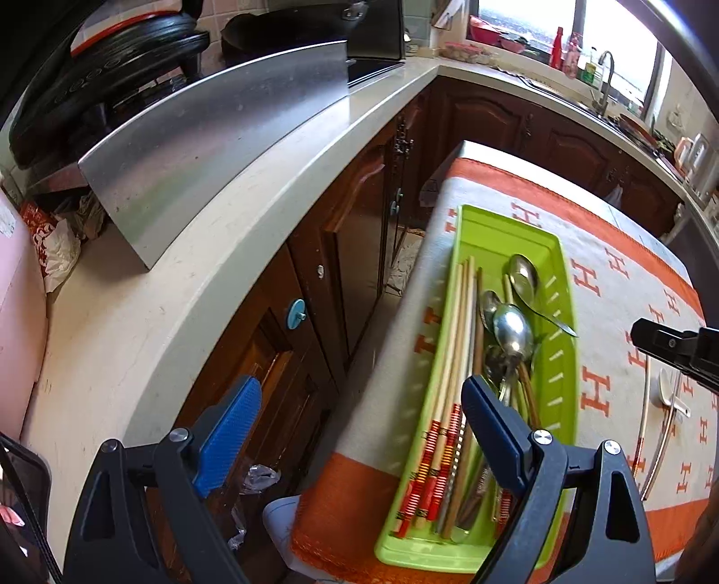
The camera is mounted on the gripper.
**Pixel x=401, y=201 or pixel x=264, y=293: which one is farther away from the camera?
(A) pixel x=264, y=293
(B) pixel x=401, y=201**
(B) pixel x=401, y=201

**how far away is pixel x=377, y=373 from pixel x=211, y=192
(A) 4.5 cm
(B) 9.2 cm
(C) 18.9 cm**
(C) 18.9 cm

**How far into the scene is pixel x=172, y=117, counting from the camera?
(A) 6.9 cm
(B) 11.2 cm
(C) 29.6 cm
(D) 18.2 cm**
(B) 11.2 cm

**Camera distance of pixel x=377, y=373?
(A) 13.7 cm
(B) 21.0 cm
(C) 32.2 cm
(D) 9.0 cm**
(B) 21.0 cm

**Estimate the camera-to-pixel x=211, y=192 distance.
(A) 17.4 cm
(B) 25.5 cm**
(A) 17.4 cm

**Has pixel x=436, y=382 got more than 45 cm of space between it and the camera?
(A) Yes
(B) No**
(B) No

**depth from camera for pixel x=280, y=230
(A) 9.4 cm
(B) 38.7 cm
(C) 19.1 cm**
(C) 19.1 cm

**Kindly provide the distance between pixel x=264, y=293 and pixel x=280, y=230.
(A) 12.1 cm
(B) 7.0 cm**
(B) 7.0 cm

